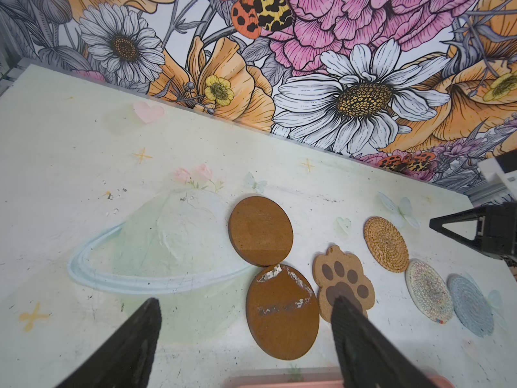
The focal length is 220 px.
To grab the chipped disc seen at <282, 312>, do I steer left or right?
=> right
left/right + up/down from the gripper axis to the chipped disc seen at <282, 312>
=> 5.0 cm to the right, 18.9 cm down
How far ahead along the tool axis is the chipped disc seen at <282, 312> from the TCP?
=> 13.2 cm
